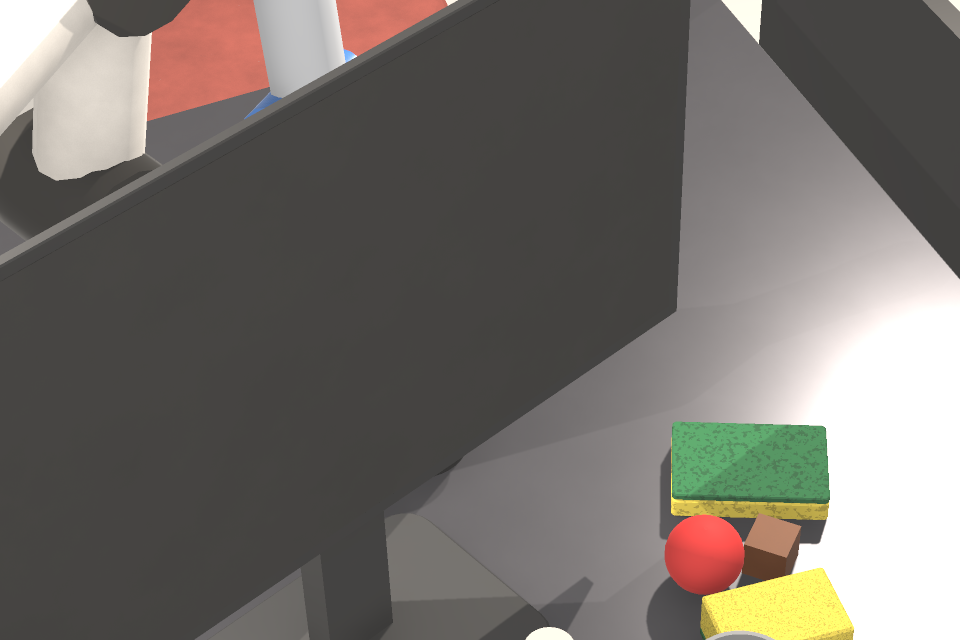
The sponge @ x=749, y=470 and the surface at x=864, y=85: which is further from the camera?
surface at x=864, y=85
Taking 1 meter as the threshold, is the surface at x=436, y=65 beyond it from the camera?
Yes.
For this image, determine the depth of the ball @ x=704, y=554. Measure in m. Roughly is fine. Digits only.
1.6
Find the depth of the block @ x=771, y=548. Measure in m. Roughly is fine. Digits only.
1.7
What's the depth of the surface at x=356, y=399 in this frame, in m? Roughly is fine. Digits only.
1.5
